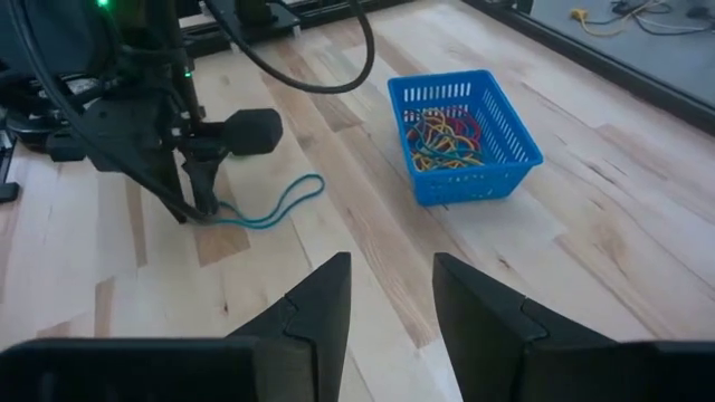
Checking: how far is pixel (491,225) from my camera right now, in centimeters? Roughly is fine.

Maybe 33 cm.

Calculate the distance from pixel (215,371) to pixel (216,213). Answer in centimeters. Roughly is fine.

Just about 34 cm.

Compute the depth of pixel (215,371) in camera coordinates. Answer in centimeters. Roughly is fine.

It's roughly 4 cm from the lens.

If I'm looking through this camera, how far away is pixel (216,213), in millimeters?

Around 355 mm.

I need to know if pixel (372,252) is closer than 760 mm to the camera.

Yes

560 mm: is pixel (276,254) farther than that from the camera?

No

